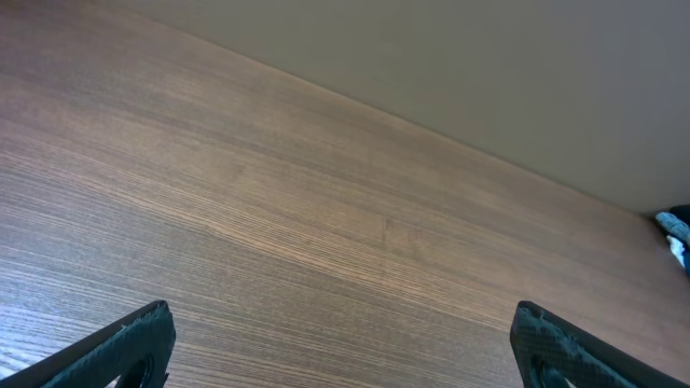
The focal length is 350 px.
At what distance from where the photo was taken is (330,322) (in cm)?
27.3

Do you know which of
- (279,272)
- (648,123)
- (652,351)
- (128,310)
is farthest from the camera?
(648,123)

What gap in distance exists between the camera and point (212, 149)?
1.238 feet

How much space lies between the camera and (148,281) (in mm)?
244

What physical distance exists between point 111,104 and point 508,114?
57.8 centimetres

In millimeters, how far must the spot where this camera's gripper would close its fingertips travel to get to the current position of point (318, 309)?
192

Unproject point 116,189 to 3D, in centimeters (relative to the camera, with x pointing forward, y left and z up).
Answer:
(29.3, 19.3, 0.5)

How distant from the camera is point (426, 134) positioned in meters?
0.612

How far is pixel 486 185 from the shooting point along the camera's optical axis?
548 millimetres

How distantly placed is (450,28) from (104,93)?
46.7cm

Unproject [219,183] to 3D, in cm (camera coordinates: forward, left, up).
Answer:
(34.1, 12.4, 1.1)

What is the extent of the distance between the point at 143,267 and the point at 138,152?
0.448 feet

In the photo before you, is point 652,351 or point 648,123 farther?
point 648,123

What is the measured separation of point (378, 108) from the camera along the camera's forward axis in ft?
2.026

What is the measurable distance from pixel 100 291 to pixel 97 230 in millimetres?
55

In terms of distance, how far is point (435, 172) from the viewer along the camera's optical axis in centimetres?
51.8

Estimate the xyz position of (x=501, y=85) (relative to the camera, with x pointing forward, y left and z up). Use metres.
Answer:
(0.567, -0.254, 0.178)

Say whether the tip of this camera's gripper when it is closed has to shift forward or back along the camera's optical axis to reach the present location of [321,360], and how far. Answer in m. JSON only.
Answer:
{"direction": "forward", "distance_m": 0.152}

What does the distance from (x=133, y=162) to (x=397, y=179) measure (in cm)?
30.2

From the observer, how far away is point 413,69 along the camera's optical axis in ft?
1.862

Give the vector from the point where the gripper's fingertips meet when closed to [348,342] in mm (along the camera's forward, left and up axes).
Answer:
(171, -3, -79)

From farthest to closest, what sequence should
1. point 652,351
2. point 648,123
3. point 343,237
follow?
point 648,123 → point 652,351 → point 343,237

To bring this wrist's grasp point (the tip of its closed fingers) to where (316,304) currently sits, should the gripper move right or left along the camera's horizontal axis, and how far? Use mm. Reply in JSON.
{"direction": "left", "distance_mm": 23}

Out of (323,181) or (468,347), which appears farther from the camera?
(323,181)

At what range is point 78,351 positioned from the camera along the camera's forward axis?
0.214 feet

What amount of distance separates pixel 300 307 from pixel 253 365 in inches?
2.23

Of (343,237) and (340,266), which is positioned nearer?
(340,266)
